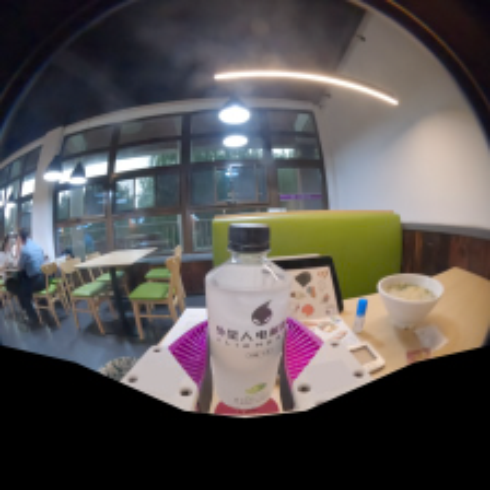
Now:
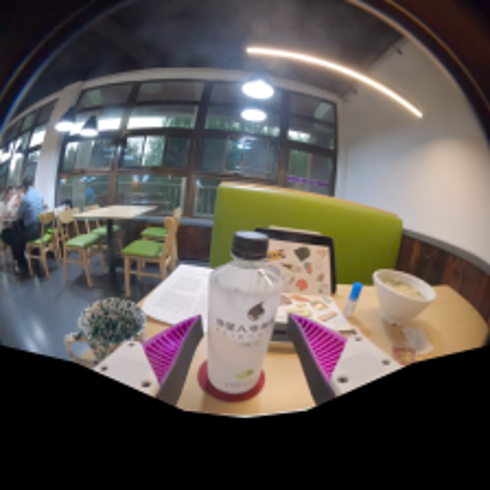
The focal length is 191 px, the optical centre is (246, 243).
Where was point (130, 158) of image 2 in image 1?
[122, 201]
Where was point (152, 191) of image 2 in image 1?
[149, 231]
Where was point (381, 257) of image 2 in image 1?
[385, 257]
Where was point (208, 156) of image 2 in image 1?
[199, 189]
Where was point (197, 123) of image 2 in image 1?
[183, 158]
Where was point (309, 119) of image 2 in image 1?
[290, 133]
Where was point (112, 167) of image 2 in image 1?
[106, 213]
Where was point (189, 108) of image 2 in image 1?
[172, 143]
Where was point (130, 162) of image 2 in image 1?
[123, 206]
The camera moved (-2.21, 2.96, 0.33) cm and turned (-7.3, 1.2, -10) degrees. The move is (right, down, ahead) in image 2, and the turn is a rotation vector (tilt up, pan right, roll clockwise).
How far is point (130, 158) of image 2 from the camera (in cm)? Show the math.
Same point in image 1: (122, 201)
Lens distortion: too large to triangulate
Depth ≈ 249.7 cm
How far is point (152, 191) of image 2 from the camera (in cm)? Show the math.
Same point in image 1: (149, 231)
Lens distortion: too large to triangulate
Depth ≈ 271.6 cm
